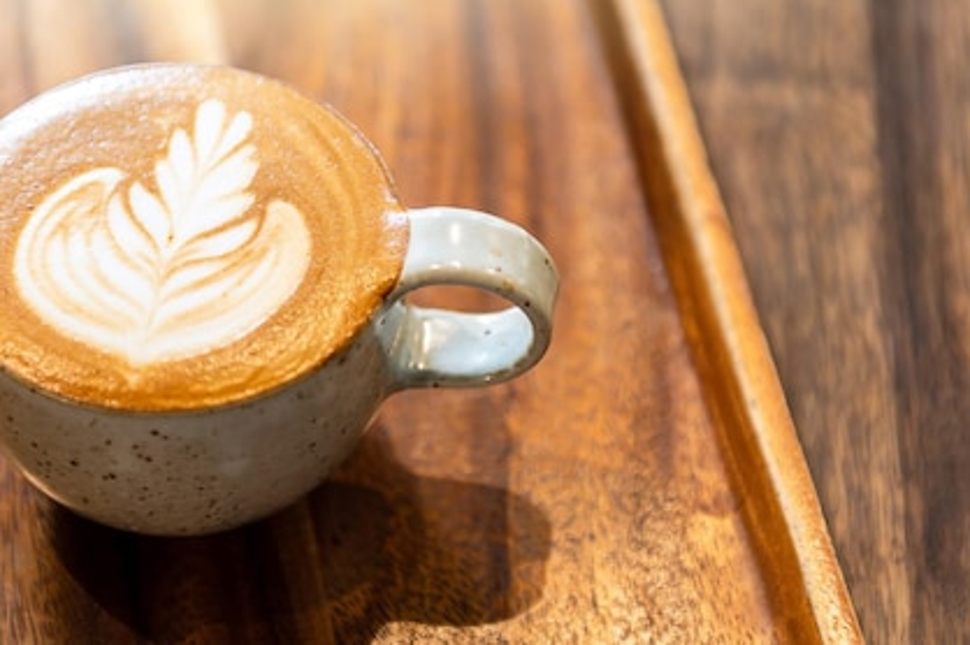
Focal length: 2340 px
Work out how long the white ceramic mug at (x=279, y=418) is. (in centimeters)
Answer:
Looks like 11.2 cm.
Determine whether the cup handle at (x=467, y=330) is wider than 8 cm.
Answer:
no
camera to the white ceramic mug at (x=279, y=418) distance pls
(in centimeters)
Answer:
Depth: 45.7 cm.
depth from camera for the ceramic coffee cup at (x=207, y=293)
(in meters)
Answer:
Around 0.465 m.
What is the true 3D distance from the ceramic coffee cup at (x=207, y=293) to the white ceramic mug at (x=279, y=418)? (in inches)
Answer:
Close to 1.2 in.
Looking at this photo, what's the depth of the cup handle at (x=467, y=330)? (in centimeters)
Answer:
About 49.6 cm from the camera.
